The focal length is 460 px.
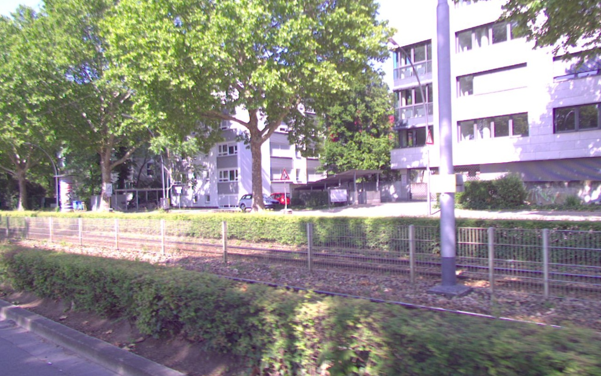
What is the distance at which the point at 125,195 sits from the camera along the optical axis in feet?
197

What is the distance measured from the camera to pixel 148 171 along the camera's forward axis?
229ft

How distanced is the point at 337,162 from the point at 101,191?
29.0m

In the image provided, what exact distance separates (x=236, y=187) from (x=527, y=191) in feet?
109

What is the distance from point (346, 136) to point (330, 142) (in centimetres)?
448

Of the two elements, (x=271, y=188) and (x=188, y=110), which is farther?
(x=271, y=188)

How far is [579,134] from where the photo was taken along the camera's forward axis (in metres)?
28.5

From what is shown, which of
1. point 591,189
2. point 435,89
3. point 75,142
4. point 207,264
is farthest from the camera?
point 75,142

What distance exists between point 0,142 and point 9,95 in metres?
17.0

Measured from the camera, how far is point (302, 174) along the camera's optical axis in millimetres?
58459

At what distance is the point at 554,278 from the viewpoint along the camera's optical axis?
6.94 metres

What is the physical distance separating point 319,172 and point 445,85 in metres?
50.4

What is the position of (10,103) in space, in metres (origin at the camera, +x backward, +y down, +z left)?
(-43.50, -7.38, 26.14)

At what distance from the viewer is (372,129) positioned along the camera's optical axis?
56.0m

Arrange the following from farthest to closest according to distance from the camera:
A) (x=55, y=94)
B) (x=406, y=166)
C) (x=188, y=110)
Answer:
(x=55, y=94) → (x=406, y=166) → (x=188, y=110)

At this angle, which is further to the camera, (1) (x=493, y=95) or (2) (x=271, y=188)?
(2) (x=271, y=188)

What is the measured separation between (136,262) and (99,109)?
44.1 meters

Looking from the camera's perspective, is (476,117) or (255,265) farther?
(476,117)

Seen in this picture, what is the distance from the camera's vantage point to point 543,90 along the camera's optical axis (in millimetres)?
30061

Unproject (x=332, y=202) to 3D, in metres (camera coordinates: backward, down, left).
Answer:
(-32.56, 0.98, -2.27)

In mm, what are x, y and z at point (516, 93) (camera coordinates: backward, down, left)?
(-31261, -6340, -14880)

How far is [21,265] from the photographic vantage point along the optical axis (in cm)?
701

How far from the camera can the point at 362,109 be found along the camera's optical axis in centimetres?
5293
